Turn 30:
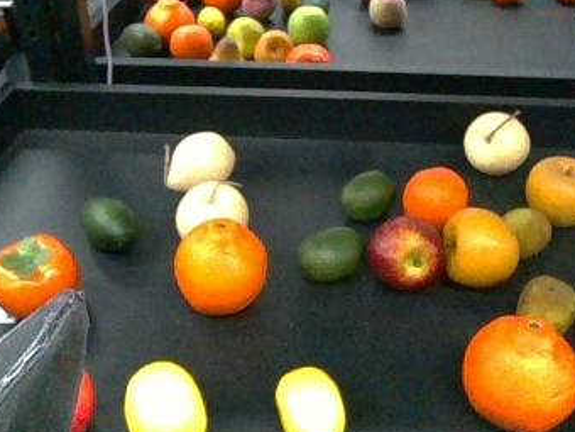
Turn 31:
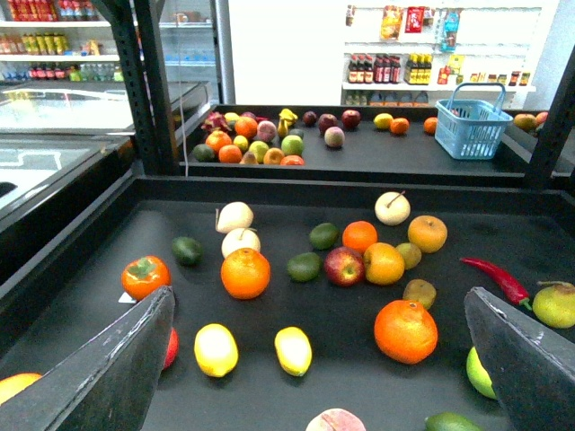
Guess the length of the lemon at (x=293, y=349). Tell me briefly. About 8.0 centimeters, I think.
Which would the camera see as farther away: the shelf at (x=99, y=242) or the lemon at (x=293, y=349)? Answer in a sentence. The more distant is the shelf.
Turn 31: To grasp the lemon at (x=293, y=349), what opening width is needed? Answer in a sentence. I'd put it at 5.7 centimeters.
